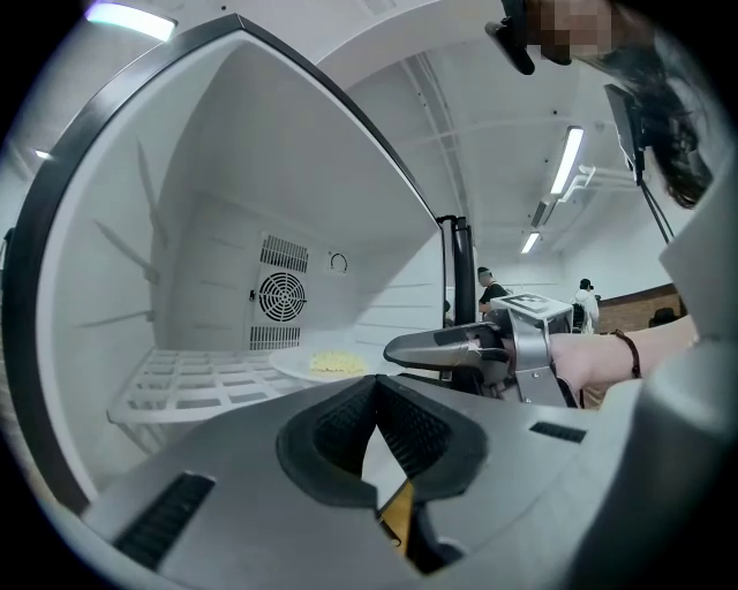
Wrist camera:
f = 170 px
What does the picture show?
A gripper is in front of an open fridge-like compartment with a white rack holding a plate of pale yellow food, while a person's arm reaches in from the right.
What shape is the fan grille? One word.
Round
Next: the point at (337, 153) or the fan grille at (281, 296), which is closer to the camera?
The point at (337, 153)
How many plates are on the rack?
Just one
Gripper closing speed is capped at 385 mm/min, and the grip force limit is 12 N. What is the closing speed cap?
The closing speed is capped at 385 mm/min.
